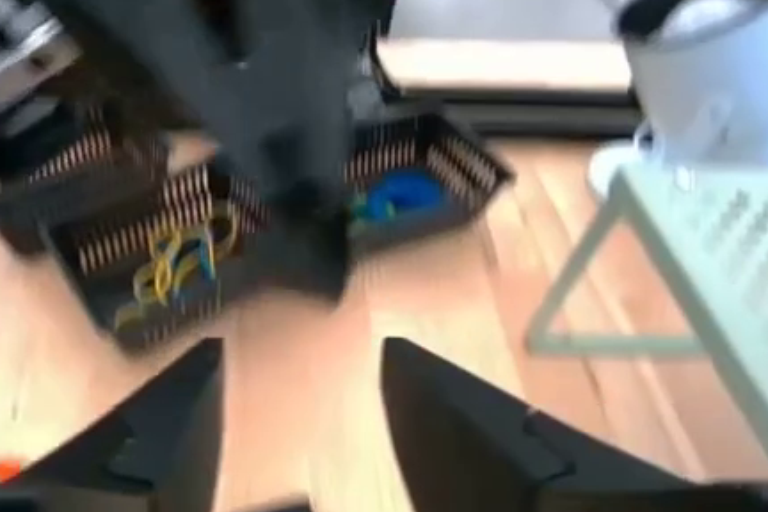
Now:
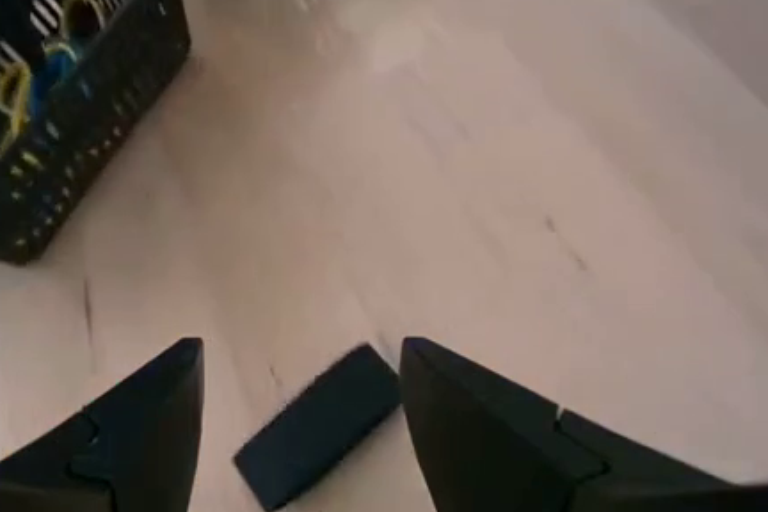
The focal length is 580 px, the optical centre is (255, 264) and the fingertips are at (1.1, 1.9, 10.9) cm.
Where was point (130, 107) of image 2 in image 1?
[229, 295]
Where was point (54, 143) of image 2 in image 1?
[188, 300]
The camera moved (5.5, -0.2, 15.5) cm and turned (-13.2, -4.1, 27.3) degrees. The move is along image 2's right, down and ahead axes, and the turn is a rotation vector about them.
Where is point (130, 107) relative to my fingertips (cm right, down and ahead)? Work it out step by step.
Match in image 1: (229, 295)
Lens distortion: small
Without the rotation = (229, 295) rotated by (13.2, 4.1, -27.3) degrees = (255, 164)
Disparity in x = 255 - 130 = 125 px
Pixels from centre = 255 - 255 = 0 px
Depth = (focal length * move right - pixels from centre * move ahead) / disparity = (580 * 5.5 - 0 * 15.5) / 125 = (3190 - 0) / 125 = 3190 / 125 = 25.5 cm
Right of the camera = (x - centre x) * depth / focal length = (130 - 255) * 25.5 / 580 = -5.5 cm
Down from the camera = (y - centre y) * depth / focal length = (107 - 264) * 25.5 / 580 = -6.9 cm
Offset = (right, down, depth) - fingertips = (-5.5, -6.9, 25.5) - (1.1, 1.9, 10.9) = (-6.6, -8.8, 14.6) cm
Would the fingertips close on that exact spot? no
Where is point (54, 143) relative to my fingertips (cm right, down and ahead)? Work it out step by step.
Match in image 1: (188, 300)
Lens distortion: small
Without the rotation = (188, 300) rotated by (13.2, 4.1, -27.3) degrees = (221, 188)
Disparity in x = 221 - 54 = 167 px
Pixels from centre = 221 - 255 = -34 px
Depth = (focal length * move right - pixels from centre * move ahead) / disparity = (580 * 5.5 - (-34) * 15.5) / 167 = (3190 - (-527)) / 167 = 3717 / 167 = 22.3 cm
Right of the camera = (x - centre x) * depth / focal length = (54 - 255) * 22.3 / 580 = -7.7 cm
Down from the camera = (y - centre y) * depth / focal length = (143 - 264) * 22.3 / 580 = -4.7 cm
Offset = (right, down, depth) - fingertips = (-7.7, -4.7, 22.3) - (1.1, 1.9, 10.9) = (-8.8, -6.6, 11.4) cm
Would the fingertips close on that exact spot? no
